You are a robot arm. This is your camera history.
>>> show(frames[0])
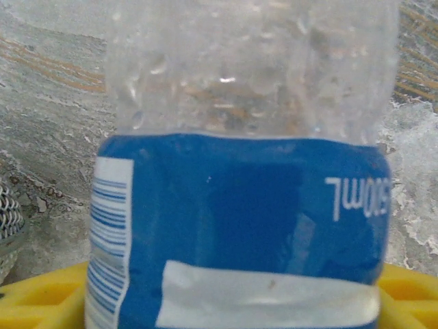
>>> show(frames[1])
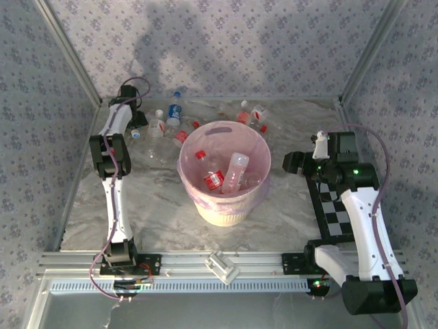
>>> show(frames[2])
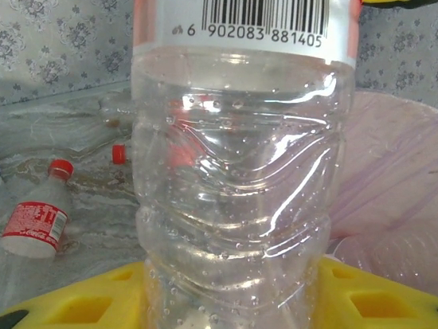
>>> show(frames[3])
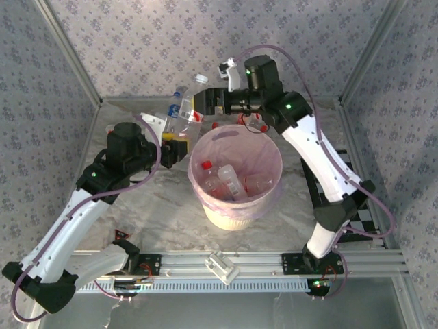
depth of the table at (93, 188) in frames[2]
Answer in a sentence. The z-distance from the camera to the table at (93, 188) in frames[2] is 47.7 cm.
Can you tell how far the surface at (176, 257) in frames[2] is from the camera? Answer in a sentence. The range from the camera to the surface at (176, 257) in frames[2] is 7.4 cm.
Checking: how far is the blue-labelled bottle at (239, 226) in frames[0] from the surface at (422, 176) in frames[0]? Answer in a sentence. Measured in 3D, the distance from the blue-labelled bottle at (239, 226) in frames[0] to the surface at (422, 176) in frames[0] is 8.1 cm.
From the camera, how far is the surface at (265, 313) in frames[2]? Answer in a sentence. In camera coordinates, the surface at (265, 313) in frames[2] has a depth of 7.2 cm.
